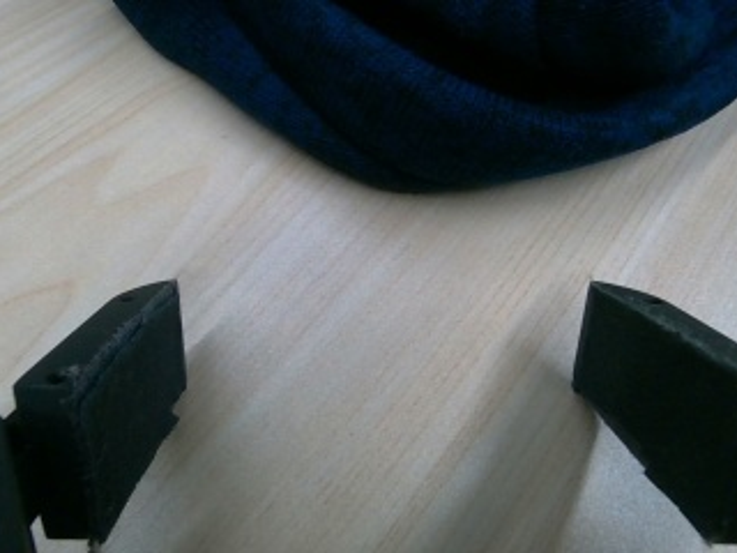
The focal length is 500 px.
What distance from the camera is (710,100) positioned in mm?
136

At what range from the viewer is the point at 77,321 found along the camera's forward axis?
0.11m

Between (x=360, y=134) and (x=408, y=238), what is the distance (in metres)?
0.03

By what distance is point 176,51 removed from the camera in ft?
0.46

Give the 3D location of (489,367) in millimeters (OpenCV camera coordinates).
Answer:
(26, 20, 111)

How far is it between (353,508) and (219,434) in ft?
0.10

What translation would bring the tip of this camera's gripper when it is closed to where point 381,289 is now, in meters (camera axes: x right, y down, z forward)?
(0.001, -0.005, 0.003)

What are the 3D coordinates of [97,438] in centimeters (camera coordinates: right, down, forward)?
(-3.4, 2.1, 6.1)

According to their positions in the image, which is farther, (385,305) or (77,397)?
(385,305)

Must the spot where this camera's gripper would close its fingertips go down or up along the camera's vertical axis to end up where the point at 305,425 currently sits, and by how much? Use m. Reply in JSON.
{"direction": "down", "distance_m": 0.023}

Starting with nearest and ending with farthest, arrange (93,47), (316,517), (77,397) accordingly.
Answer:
(77,397) → (316,517) → (93,47)

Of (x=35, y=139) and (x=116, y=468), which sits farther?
(x=35, y=139)

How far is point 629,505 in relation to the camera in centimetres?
10.0

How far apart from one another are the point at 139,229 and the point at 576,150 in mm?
108

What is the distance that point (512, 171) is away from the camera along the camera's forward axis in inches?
4.92

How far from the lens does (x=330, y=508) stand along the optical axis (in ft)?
0.32

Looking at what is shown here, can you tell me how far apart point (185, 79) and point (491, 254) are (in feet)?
0.33

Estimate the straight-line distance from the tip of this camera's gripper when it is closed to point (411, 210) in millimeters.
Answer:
29

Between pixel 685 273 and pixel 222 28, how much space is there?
5.36 inches

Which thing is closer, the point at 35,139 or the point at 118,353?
the point at 118,353

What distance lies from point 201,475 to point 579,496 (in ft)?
0.24

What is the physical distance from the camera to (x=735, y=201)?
0.14 meters

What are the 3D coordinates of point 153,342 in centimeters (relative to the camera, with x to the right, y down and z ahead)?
(-3.4, 1.0, 7.6)

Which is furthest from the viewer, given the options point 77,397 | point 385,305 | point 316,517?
point 385,305

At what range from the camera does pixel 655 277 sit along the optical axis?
0.406 ft

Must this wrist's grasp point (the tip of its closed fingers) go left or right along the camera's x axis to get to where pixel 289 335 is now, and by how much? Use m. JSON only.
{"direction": "left", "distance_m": 0.020}

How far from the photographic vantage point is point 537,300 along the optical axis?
11.9cm
